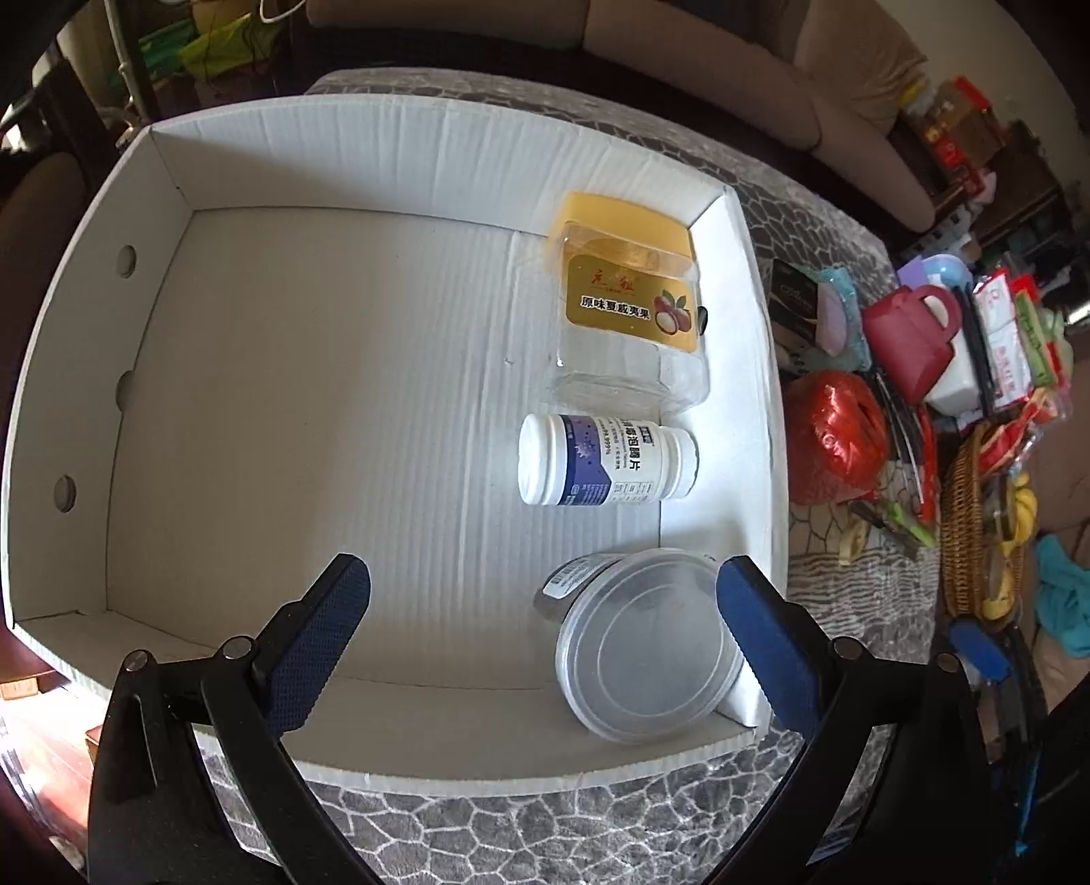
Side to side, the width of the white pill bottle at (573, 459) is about 4.7 centimeters.
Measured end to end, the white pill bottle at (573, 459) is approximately 10.3 centimeters.
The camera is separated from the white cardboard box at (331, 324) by 23.9 centimeters.
